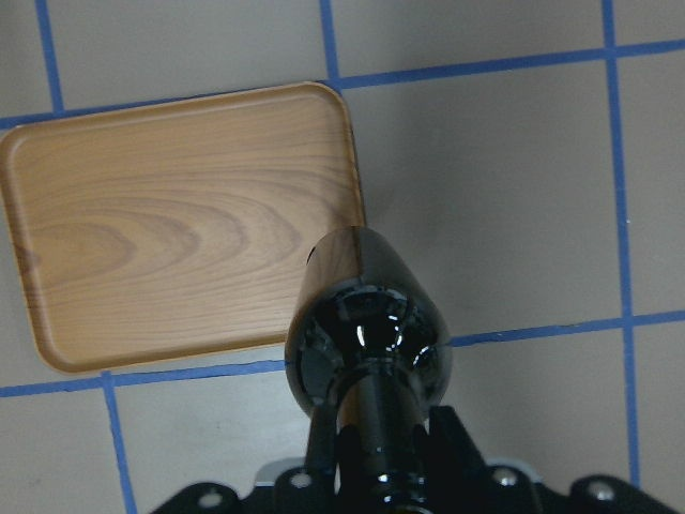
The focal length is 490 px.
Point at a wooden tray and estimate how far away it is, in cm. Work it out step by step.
Location: (167, 222)
Edges: (16, 254), (361, 202)
Size in the image = sqrt((361 - 16)**2 + (254 - 202)**2) = 349 px
Actual size ~ 31.1 cm
Distance from the camera = focal length * actual size / size in the image = 490 * 31.1 / 349 = 43.7 cm
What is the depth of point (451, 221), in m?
0.45
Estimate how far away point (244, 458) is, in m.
0.47
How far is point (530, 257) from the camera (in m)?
0.45
